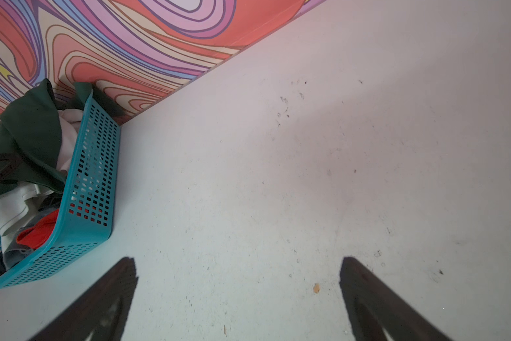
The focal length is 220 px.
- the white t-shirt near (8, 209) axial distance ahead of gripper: 21.1 cm
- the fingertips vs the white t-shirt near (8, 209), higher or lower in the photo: lower
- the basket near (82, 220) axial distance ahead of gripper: 20.7 cm
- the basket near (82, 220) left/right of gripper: left
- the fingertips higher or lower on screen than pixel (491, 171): lower
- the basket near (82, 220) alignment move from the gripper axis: left by 24.3 cm / down by 17.7 cm
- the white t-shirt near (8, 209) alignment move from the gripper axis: left by 35.9 cm / down by 15.8 cm
